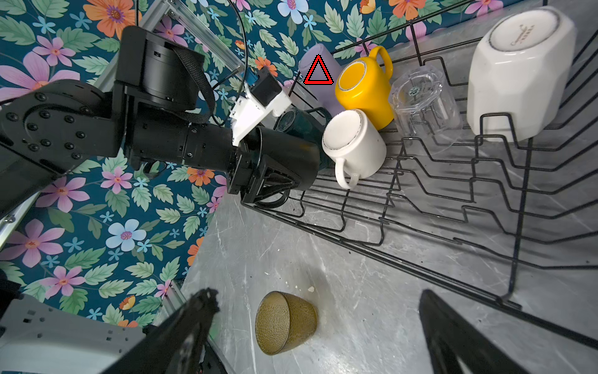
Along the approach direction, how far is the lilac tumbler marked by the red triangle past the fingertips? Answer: 36.2 cm
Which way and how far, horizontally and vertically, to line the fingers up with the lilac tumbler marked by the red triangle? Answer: 1.6 cm right, 8.5 cm up
